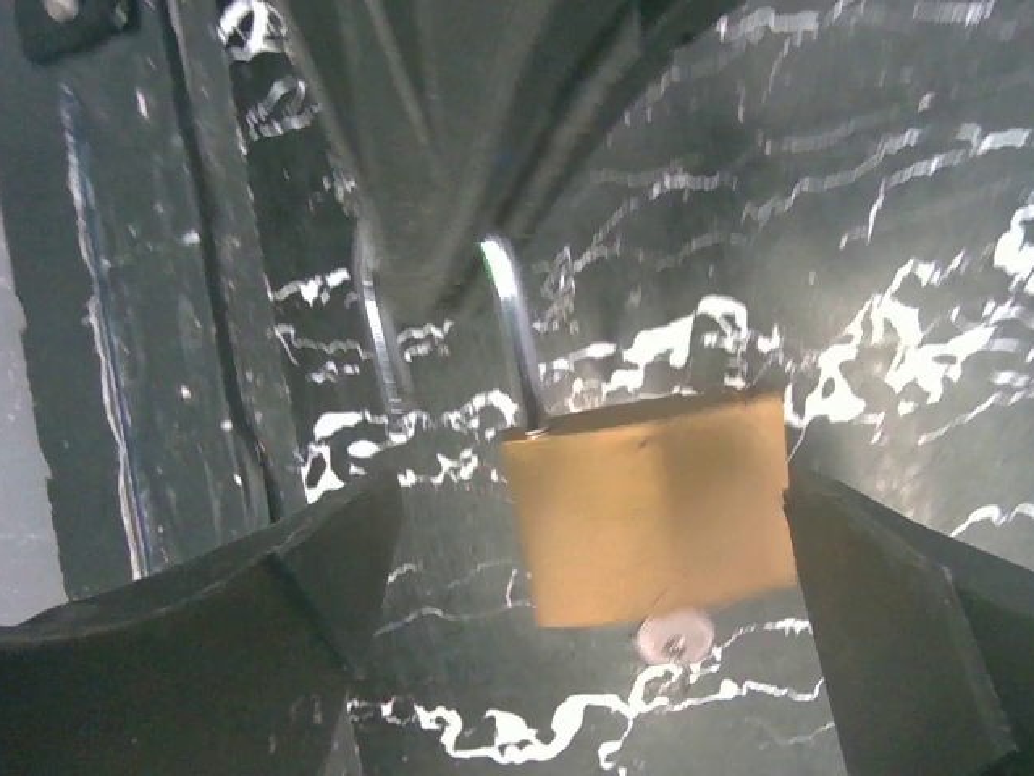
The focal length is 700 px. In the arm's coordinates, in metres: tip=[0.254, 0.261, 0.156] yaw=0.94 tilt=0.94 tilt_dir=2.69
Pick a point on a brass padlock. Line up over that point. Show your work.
Brass padlock: at (647, 480)
Where the gripper would land: (603, 481)
Error right in the image ≈ 0.009 m
Error up in the image ≈ 0.001 m
Image right, in the arm's axes = (cos(yaw), sin(yaw)) = (cos(0.94), sin(0.94)) = (0.590, 0.808)
Image up, in the arm's axes = (-sin(yaw), cos(yaw)) = (-0.808, 0.590)
Move = error right × image right + error up × image up = 0.009 × (0.590, 0.808) + 0.001 × (-0.808, 0.590) = (0.005, 0.008) m
Target = tip + move = (0.254, 0.261) + (0.005, 0.008) = (0.259, 0.269) m
Length of the move = √(0.005² + 0.008²) = 0.009 m
Lined up to begin with (within 0.02 m)? 0.009 < 0.02, so yes
